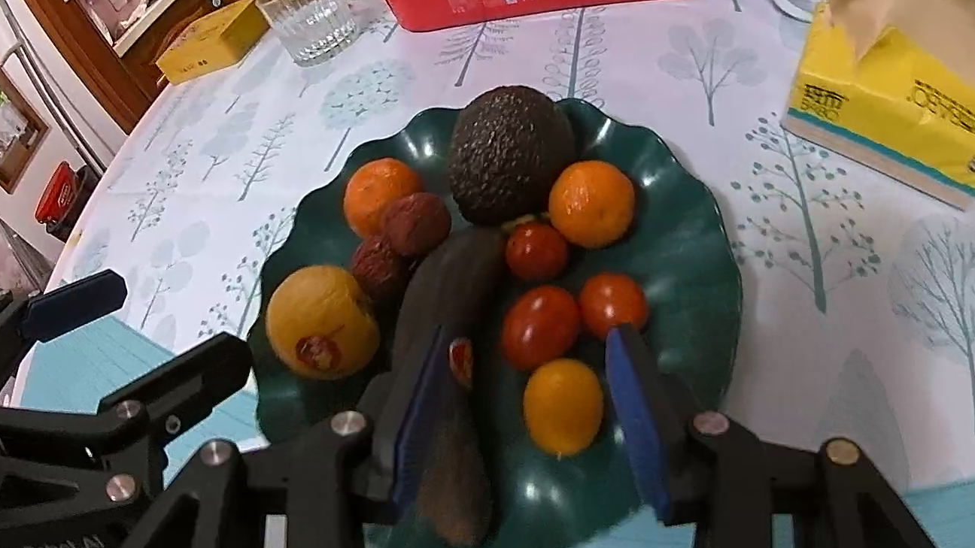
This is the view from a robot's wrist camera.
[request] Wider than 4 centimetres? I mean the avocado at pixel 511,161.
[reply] Yep
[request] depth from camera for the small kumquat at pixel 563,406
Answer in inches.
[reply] About 6.2 inches
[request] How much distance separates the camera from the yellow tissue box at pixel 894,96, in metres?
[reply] About 0.178 metres
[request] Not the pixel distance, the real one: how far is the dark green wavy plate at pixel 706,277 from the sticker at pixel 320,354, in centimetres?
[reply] About 16.9 centimetres
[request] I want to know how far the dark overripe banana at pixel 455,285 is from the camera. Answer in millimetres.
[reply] About 190 millimetres
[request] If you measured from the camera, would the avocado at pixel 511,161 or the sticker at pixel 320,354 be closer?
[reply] The sticker
